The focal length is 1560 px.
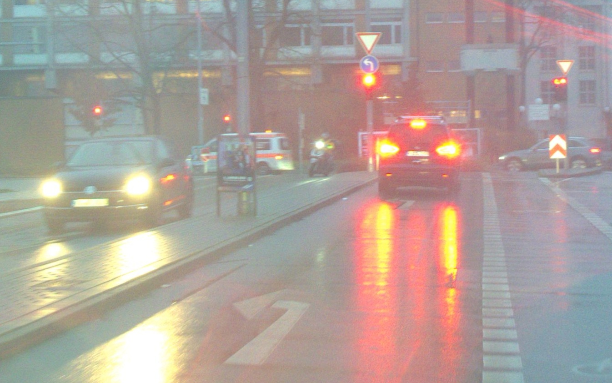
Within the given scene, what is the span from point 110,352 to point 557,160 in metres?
41.1

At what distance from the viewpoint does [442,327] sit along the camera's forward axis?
51063 millimetres

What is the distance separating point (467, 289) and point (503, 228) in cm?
226

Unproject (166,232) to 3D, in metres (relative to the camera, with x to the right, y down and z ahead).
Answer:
(-0.94, 0.27, 10.44)

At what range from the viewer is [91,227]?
1046 cm

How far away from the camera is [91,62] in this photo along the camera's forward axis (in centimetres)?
1041

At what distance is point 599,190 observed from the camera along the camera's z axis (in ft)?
165

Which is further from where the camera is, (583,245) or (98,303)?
(583,245)

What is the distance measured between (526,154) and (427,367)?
7563mm

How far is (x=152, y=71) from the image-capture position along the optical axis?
10456mm

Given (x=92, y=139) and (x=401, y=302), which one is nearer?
(x=92, y=139)

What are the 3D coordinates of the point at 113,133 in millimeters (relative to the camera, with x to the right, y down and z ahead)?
(-1292, -383, 10455)

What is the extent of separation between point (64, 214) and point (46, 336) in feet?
2.67

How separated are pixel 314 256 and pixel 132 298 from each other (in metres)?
41.1

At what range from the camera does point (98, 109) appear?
10443 millimetres

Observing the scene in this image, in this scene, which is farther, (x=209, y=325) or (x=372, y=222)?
(x=372, y=222)

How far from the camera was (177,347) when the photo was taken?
10435 millimetres

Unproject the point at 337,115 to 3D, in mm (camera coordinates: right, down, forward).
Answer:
(1023, -2487, 51329)

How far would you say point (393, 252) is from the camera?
2027 inches

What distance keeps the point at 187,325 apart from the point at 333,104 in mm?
41183

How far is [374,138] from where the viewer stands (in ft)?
169
